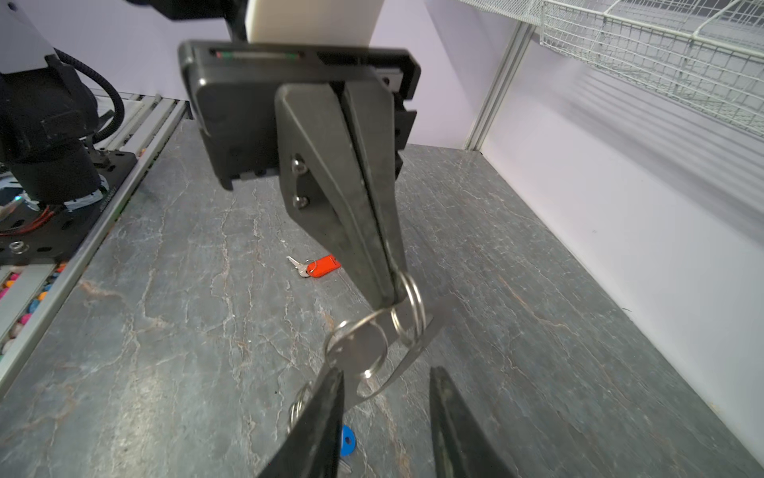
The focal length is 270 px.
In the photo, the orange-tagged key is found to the left of the gripper.
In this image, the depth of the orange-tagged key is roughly 34.4 cm.
